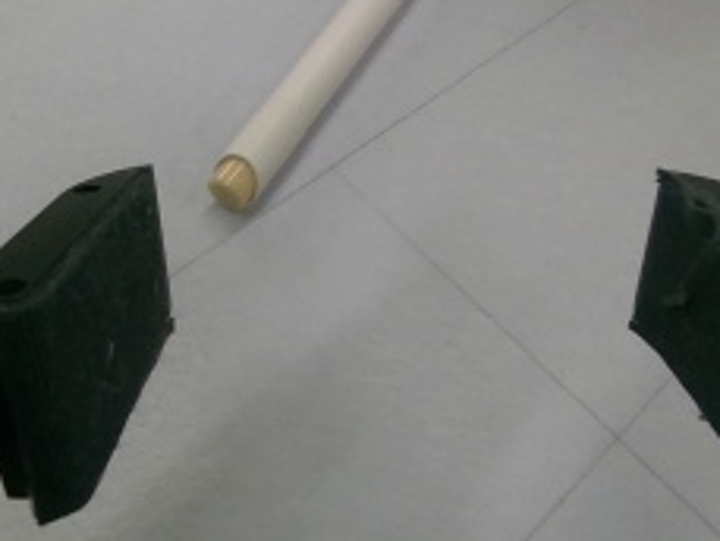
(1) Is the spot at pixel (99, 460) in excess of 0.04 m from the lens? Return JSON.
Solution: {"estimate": true}
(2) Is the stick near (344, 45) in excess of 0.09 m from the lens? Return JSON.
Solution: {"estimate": true}
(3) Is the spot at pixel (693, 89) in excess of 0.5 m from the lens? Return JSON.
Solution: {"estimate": false}
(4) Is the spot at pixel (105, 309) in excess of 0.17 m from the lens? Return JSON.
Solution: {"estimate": false}
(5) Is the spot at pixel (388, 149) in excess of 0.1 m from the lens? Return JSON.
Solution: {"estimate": true}
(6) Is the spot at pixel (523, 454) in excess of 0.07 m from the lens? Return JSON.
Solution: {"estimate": true}
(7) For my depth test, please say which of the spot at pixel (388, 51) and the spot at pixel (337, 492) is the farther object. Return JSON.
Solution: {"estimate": "spot at pixel (388, 51)"}
